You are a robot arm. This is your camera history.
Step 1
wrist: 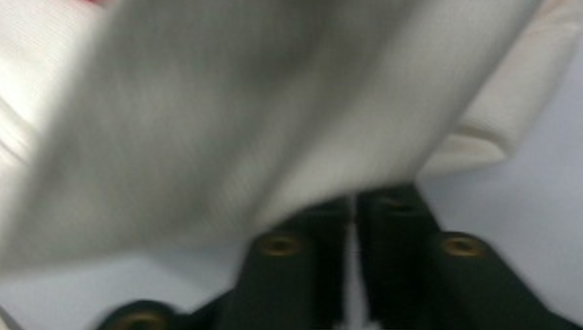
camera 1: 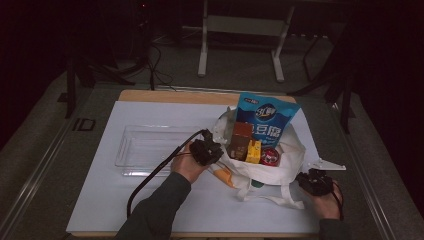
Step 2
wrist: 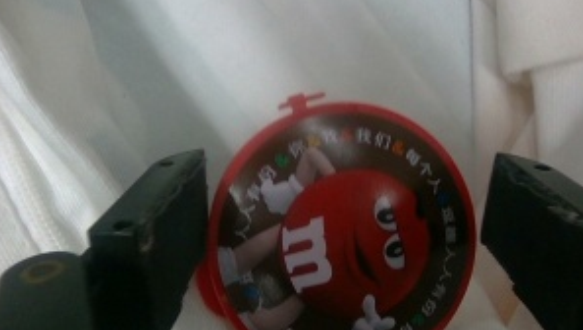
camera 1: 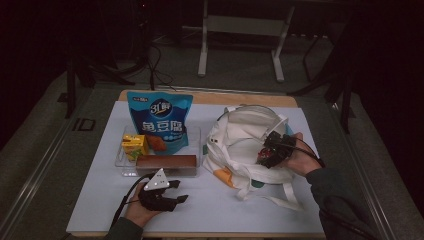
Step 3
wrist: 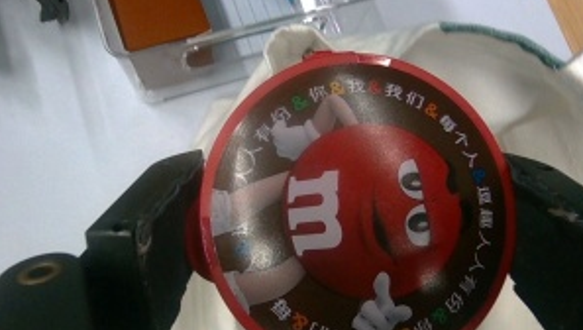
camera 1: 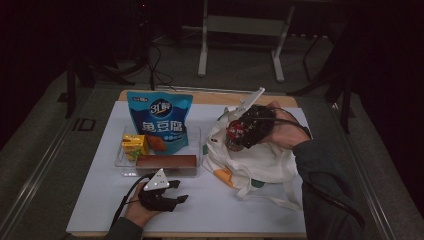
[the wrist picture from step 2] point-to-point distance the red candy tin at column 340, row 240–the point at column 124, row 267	0.048 m.
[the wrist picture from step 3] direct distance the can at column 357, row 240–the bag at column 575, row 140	0.135 m.
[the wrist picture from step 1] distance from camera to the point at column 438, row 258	0.068 m.
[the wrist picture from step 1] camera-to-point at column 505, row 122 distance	0.131 m.
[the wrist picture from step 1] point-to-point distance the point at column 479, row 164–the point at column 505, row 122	0.015 m.
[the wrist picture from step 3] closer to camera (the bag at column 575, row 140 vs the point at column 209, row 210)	The point at column 209, row 210.
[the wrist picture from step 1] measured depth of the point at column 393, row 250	0.077 m.
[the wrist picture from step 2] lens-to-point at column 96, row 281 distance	0.065 m.
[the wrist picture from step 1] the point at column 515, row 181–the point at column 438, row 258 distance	0.088 m.
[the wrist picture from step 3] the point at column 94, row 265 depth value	0.068 m.
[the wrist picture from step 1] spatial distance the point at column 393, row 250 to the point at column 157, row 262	0.074 m.
